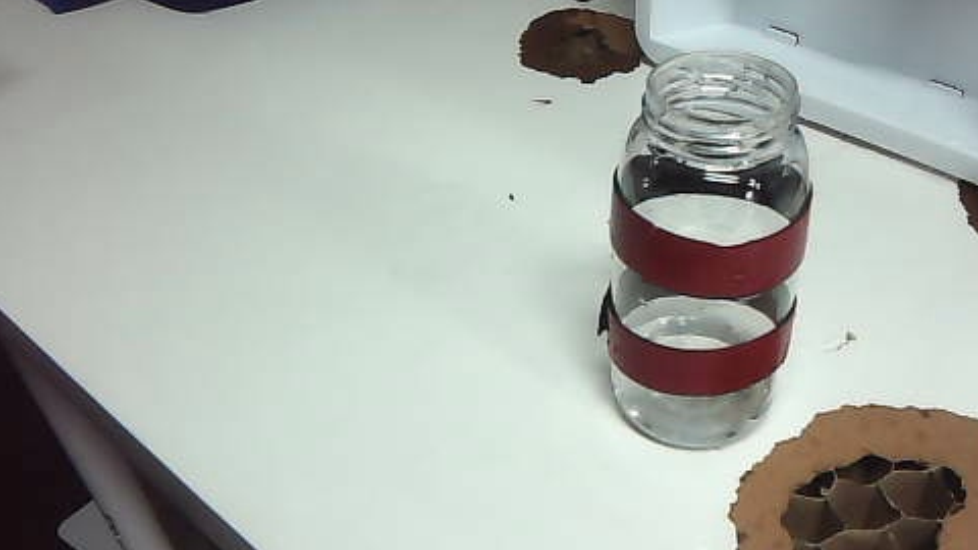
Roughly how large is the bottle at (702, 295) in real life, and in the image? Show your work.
Actual size ≈ 13.6 cm
Endpoints: (690, 447), (723, 54)
Size in pixels = √((723 - 690)² + (447 - 54)²) = 394 px
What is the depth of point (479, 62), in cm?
56.9
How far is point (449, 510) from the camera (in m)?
0.320
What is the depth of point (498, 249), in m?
0.429
